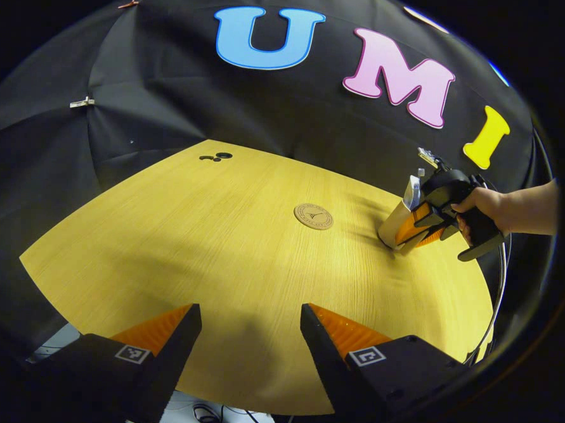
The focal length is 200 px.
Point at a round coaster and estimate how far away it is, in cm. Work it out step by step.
Position in the image: (312, 214)
Endpoints: (295, 207), (332, 225)
Size in the image = √((332 − 295)² + (225 − 207)²) = 41 px
Actual size ≈ 9.5 cm
Depth = focal length × actual size ÷ size in the image = 200 × 9.5 ÷ 41 = 46.3 cm
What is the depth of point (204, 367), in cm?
16.1
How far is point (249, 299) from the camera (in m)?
0.251
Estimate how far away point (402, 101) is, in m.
0.390
